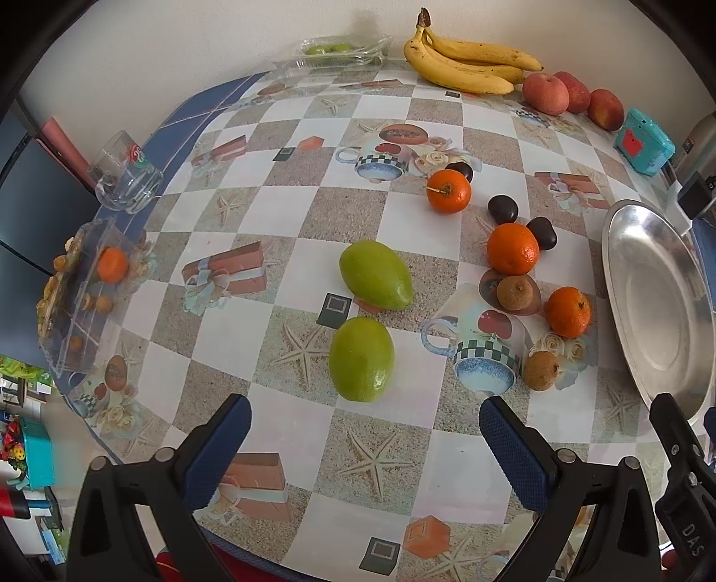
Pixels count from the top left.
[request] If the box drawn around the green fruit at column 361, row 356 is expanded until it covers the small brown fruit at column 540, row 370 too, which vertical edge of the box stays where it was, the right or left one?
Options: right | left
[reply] left
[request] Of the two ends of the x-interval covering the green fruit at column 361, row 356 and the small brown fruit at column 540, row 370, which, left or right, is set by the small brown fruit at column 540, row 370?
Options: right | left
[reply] right
